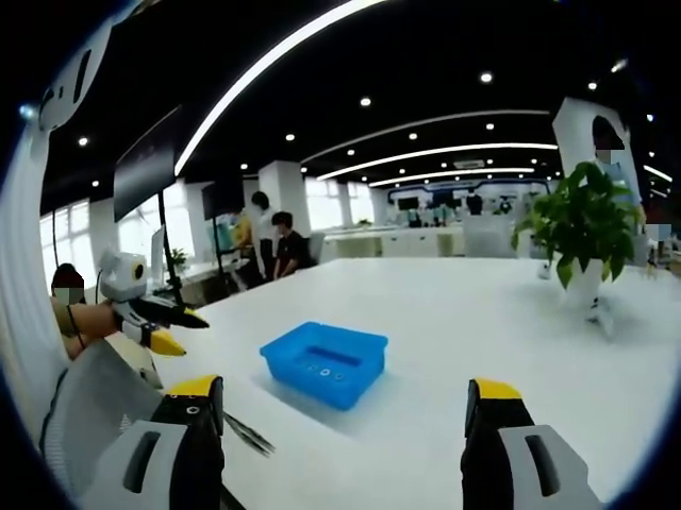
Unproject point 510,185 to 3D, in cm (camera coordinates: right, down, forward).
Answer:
(381.9, -200.5, 384.7)

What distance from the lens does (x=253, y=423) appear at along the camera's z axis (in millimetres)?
227

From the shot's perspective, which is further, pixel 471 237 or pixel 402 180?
pixel 402 180

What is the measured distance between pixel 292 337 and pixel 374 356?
16.3 centimetres

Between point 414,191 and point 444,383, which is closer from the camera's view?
point 444,383

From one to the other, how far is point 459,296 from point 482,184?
16.888 feet

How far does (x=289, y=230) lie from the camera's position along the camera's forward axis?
88.04 inches

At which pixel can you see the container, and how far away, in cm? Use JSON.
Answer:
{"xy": [325, 363], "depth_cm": 35.6}

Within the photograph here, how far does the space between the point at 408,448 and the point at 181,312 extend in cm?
36.0

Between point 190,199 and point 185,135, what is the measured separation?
1.688m

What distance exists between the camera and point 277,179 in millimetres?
3900

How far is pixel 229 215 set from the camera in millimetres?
1858

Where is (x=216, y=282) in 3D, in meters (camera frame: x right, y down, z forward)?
(-1.571, 0.120, 2.460)

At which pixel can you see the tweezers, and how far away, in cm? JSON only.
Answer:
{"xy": [251, 432], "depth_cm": 21.1}

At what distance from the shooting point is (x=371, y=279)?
2.791 feet

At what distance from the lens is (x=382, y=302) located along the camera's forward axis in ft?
2.003

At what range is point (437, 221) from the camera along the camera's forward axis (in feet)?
16.211

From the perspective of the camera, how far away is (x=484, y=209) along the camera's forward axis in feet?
13.934

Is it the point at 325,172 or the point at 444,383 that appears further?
the point at 325,172
